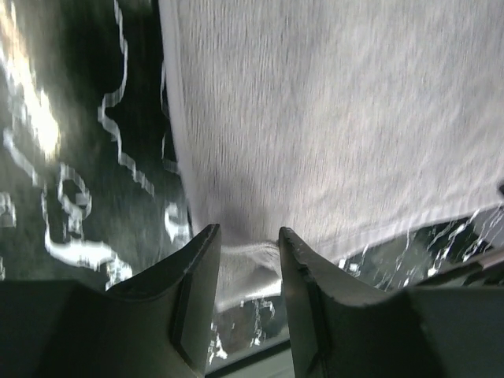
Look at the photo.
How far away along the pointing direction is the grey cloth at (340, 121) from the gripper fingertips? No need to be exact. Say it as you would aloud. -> Fifty-four millimetres.
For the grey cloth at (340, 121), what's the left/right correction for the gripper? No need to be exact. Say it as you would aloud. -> Right by forty-nine millimetres.
